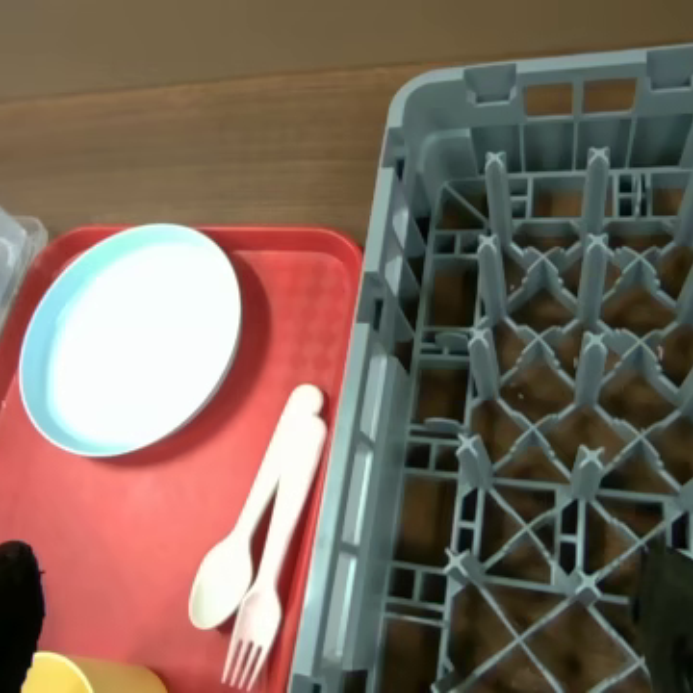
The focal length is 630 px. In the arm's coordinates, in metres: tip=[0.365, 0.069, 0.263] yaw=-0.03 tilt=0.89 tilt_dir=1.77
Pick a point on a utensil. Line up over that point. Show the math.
Utensil: at (224, 574)
Spot straight below the gripper: (470, 616)
Error right in the image ≈ -0.141 m
Error up in the image ≈ 0.022 m
Image right, in the arm's axes = (cos(yaw), sin(yaw)) = (cos(-0.03), sin(-0.03)) = (1.000, -0.030)
Image up, in the arm's axes = (-sin(yaw), cos(yaw)) = (0.030, 1.000)
Move = error right × image right + error up × image up = -0.141 × (1.000, -0.030) + 0.022 × (0.030, 1.000) = (-0.140, 0.026) m
Goal = tip + move = (0.365, 0.069) + (-0.140, 0.026) = (0.225, 0.095) m
Length of the move = √((-0.140)² + 0.026²) = 0.142 m
Lined up already (within 0.02 m)? 0.142 ≥ 0.02, so no
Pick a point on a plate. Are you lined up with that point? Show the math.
Plate: at (131, 339)
Spot straight below the gripper: (470, 616)
Error right in the image ≈ -0.236 m
Error up in the image ≈ 0.190 m
Image right, in the arm's axes = (cos(yaw), sin(yaw)) = (cos(-0.03), sin(-0.03)) = (1.000, -0.030)
Image up, in the arm's axes = (-sin(yaw), cos(yaw)) = (0.030, 1.000)
Move = error right × image right + error up × image up = -0.236 × (1.000, -0.030) + 0.190 × (0.030, 1.000) = (-0.230, 0.197) m
Goal = tip + move = (0.365, 0.069) + (-0.230, 0.197) = (0.135, 0.266) m
Length of the move = √((-0.230)² + 0.197²) = 0.303 m
Lined up (within 0.02 m)? 0.303 ≥ 0.02, so no
